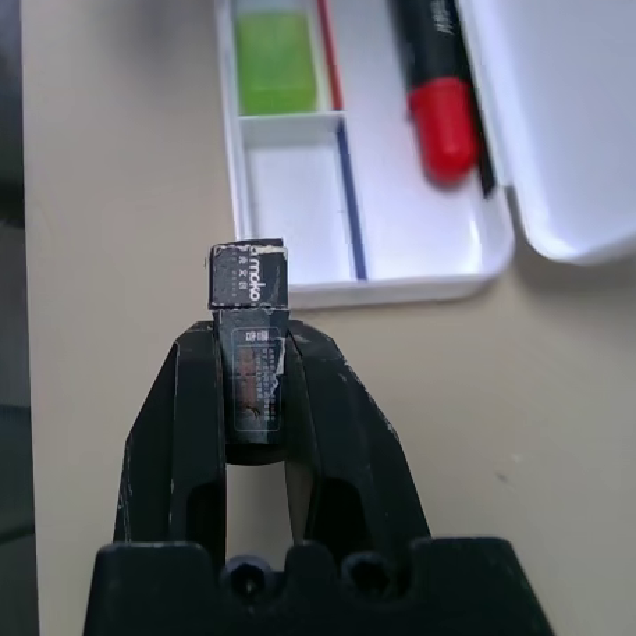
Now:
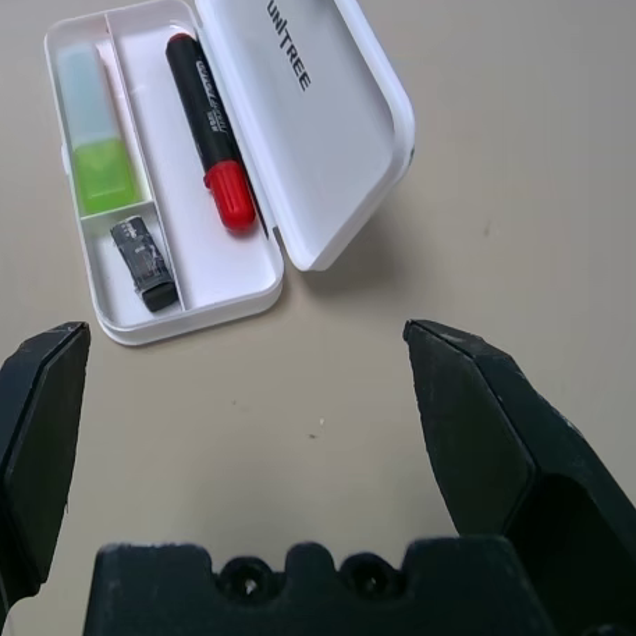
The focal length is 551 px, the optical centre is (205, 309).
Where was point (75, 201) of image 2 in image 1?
[231, 90]
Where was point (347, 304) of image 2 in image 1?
[574, 310]
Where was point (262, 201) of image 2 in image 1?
[494, 144]
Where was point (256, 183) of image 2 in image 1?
[490, 116]
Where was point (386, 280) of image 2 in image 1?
[632, 288]
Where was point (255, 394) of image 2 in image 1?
[437, 409]
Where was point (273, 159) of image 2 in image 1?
[522, 88]
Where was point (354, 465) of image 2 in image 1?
[556, 532]
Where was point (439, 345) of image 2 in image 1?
on the gripper
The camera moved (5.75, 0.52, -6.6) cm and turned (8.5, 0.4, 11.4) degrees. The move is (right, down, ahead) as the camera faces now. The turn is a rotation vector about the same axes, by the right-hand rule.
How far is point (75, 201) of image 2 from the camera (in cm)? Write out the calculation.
Match in image 1: (231, 90)
Lens distortion: small
Without the rotation = (231, 90) rotated by (-8.5, -0.4, -11.4) degrees = (192, 179)
Shift in x = 192 - 75 = 117 px
Pixels from centre = 192 - 205 = -13 px
Depth = (focal length * move right - pixels from centre * move ahead) / shift = (551 * 5.75 - (-13) * (-6.6)) / 117 = (3168.25 - 85.8) / 117 = 3082.45 / 117 = 26.3 cm
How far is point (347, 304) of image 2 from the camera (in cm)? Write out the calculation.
Match in image 1: (574, 310)
Lens distortion: small
Without the rotation = (574, 310) rotated by (-8.5, -0.4, -11.4) degrees = (570, 319)
Shift in x = 570 - 347 = 223 px
Pixels from centre = 570 - 205 = 365 px
Depth = (focal length * move right - pixels from centre * move ahead) / shift = (551 * 5.75 - 365 * (-6.6)) / 223 = (3168.25 - (-2409)) / 223 = 5577.25 / 223 = 25.0 cm
